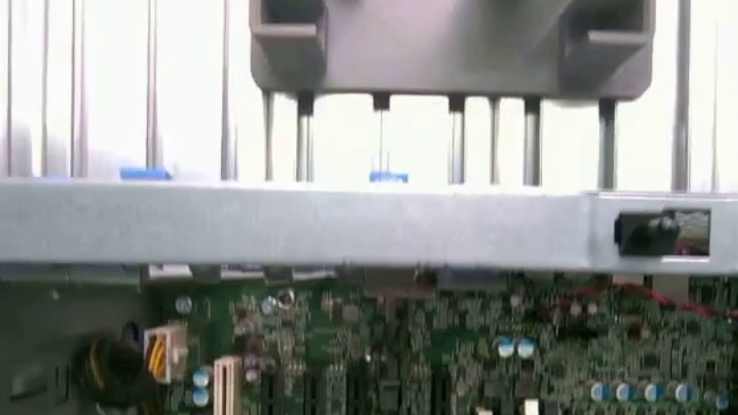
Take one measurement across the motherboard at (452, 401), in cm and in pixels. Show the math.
Real size ≈ 27.4 cm
Opposite edges: (164, 393), (723, 409)
Size in pixels = √((723 − 164)² + (409 − 393)²) = 559 px
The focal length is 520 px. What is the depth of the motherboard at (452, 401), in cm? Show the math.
Depth = focal length × real size ÷ size in pixels = 520 × 27.4 ÷ 559 = 25.5 cm
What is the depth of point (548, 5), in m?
0.27
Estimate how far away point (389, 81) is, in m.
0.27
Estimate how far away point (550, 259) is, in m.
0.10
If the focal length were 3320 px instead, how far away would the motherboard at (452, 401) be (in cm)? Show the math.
Depth = focal length × real size ÷ size in pixels = 3320 × 27.4 ÷ 559 = 162.7 cm
